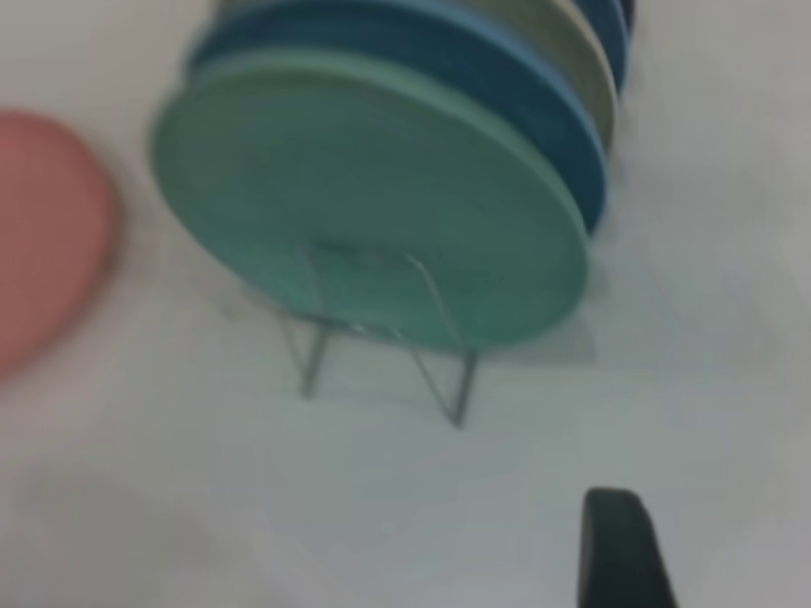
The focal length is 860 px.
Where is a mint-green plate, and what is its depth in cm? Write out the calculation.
Position in the image: (303, 160)
Edge pixels: (154, 138), (584, 250)
Span in the image = √((584 − 154)² + (250 − 138)²) = 444 px
Physical span ≈ 18.3 cm
Depth = focal length × physical span ÷ span in the image = 860 × 18.3 ÷ 444 = 35.4 cm
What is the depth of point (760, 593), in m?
0.39
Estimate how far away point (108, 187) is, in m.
0.52
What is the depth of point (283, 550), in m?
0.42
